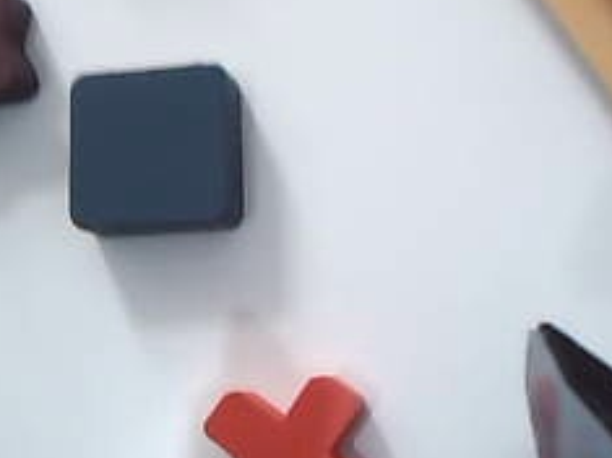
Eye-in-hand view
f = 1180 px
Query: Could you tell me the width of the cube located at x=154, y=134? (in centimeters) Digits only.
Result: 3
Query: depth of the cube located at x=154, y=134
(in centimeters) Digits only.
Result: 23
